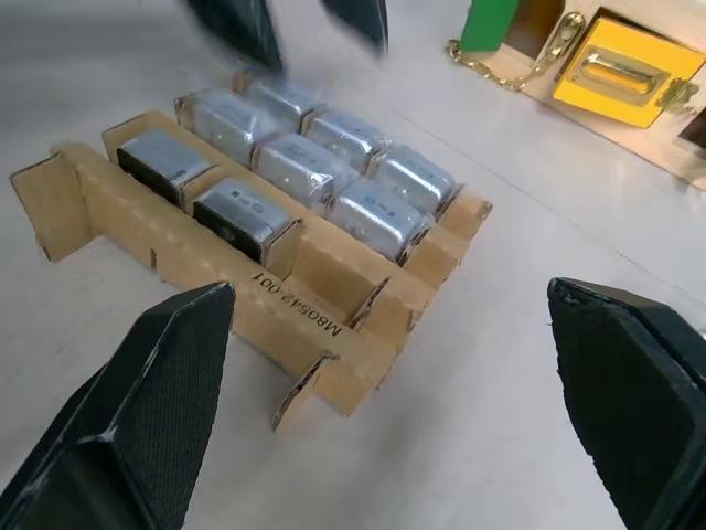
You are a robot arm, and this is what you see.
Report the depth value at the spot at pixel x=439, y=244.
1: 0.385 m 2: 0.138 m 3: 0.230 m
3
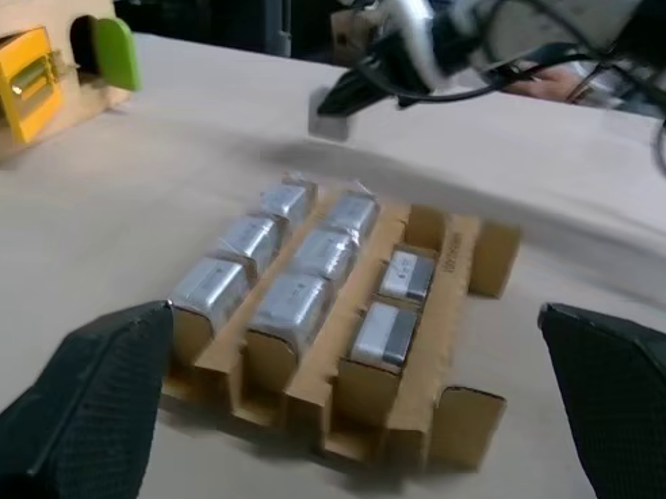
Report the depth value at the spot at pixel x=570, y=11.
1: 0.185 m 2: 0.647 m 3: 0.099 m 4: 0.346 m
4
